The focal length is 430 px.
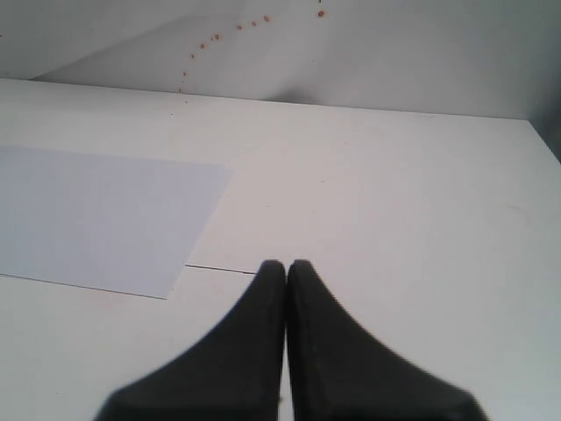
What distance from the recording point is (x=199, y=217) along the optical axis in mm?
437

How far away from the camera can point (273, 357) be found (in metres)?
0.069

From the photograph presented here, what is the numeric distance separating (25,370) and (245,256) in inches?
7.15

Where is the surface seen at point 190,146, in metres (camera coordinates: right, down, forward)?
(-0.117, -0.061, 0.565)

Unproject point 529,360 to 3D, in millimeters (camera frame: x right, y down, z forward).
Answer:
(178, 120, 312)

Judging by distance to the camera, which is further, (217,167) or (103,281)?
(217,167)

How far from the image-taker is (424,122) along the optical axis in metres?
0.655

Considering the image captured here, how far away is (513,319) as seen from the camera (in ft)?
1.124

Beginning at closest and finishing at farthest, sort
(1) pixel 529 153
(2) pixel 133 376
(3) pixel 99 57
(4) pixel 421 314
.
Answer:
(2) pixel 133 376 → (4) pixel 421 314 → (1) pixel 529 153 → (3) pixel 99 57

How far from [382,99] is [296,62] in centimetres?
14.7

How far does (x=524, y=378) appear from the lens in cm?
29.9

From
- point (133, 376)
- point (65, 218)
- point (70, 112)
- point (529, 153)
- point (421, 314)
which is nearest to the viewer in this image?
point (133, 376)

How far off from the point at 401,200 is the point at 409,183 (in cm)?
4.0

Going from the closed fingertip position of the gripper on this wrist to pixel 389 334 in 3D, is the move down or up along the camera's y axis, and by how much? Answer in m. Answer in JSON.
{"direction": "down", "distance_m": 0.073}

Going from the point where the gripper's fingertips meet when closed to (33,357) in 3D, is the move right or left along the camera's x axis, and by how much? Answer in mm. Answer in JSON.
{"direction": "left", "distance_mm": 171}

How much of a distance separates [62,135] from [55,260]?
256 mm

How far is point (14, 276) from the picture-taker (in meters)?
0.361

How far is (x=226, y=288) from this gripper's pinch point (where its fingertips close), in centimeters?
24.7

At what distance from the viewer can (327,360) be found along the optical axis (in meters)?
0.068

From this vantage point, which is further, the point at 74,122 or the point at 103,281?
the point at 74,122

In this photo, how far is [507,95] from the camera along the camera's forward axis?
0.653 metres

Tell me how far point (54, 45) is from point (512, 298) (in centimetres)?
72.4

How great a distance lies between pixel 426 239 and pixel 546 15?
38.8 cm

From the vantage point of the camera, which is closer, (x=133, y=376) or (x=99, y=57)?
(x=133, y=376)

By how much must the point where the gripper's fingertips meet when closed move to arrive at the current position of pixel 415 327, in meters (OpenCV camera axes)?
(0.102, 0.069, 0.212)

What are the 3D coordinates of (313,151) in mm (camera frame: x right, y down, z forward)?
(44, -54, 565)

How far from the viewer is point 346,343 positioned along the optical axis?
74mm
